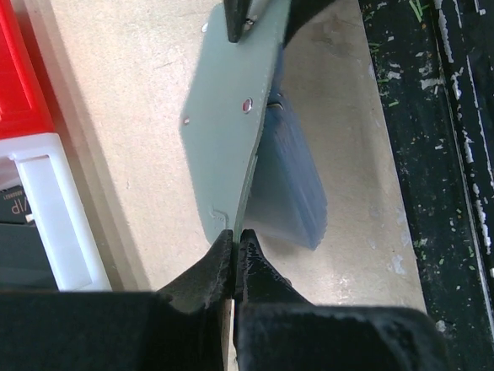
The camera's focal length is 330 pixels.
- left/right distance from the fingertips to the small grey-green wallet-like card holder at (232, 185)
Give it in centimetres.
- 0.3cm to the left.
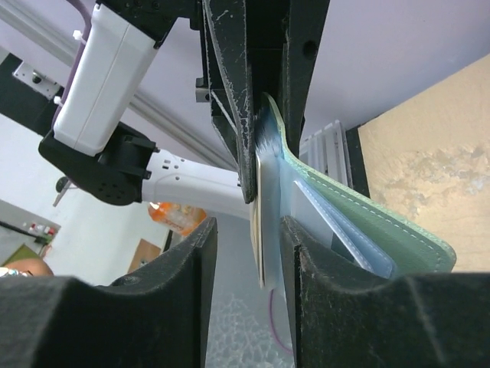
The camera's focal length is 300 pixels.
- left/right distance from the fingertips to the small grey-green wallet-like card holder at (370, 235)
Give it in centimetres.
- 4.5cm to the right.
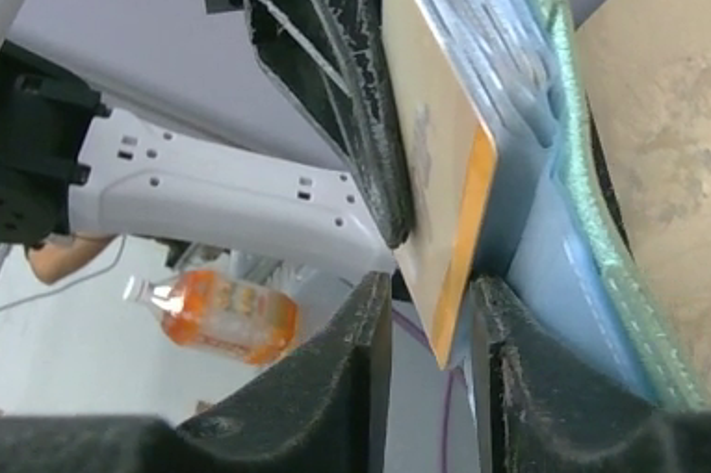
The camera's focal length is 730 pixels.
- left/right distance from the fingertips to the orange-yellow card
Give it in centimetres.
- 0.4cm to the right.
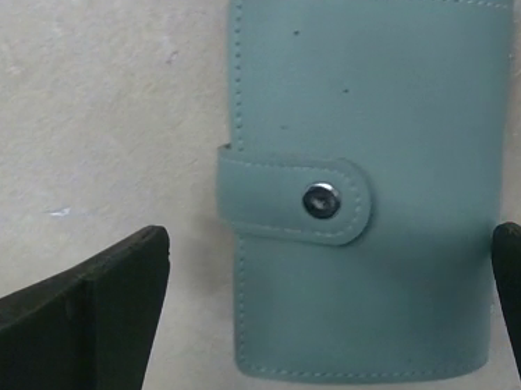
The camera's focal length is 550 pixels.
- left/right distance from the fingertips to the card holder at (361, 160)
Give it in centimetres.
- 0.8cm to the right.
